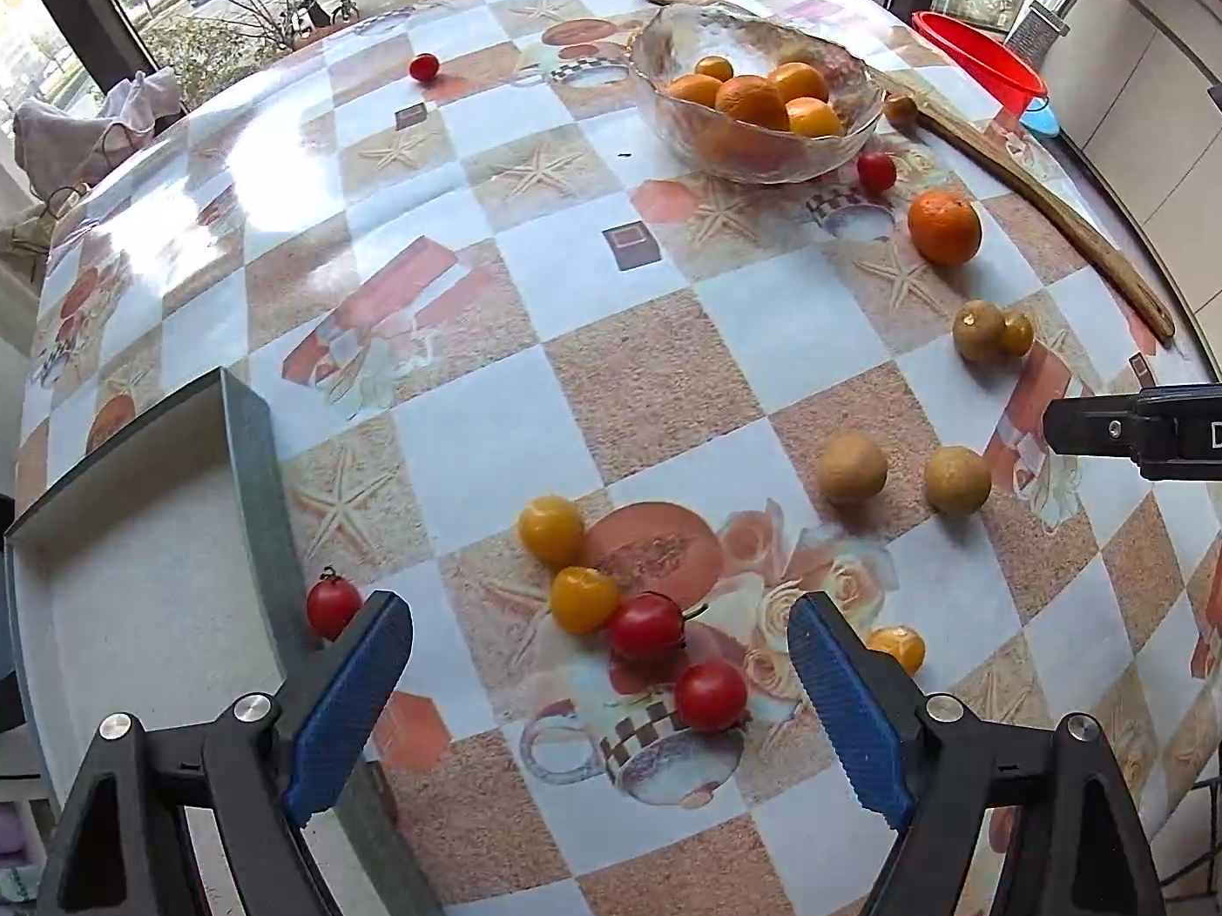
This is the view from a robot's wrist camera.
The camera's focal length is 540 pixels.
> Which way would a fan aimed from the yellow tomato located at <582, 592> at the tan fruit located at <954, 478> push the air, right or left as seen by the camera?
right
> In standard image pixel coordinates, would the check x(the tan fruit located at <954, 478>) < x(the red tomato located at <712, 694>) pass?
no
